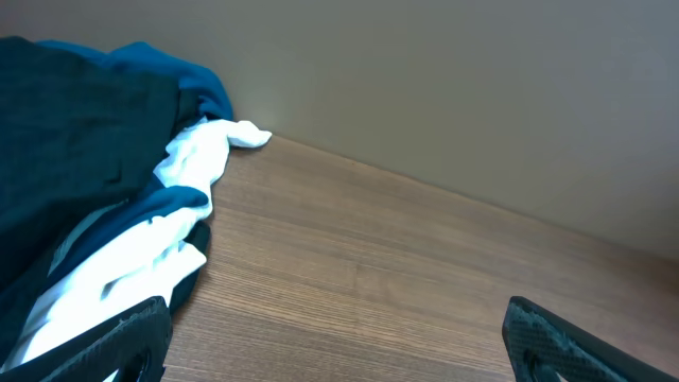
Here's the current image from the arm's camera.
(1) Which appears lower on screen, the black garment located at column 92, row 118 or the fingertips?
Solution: the fingertips
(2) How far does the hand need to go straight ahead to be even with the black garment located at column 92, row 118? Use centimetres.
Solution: 27.1
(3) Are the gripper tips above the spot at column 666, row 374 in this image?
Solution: yes
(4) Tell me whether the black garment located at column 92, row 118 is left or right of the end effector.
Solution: left
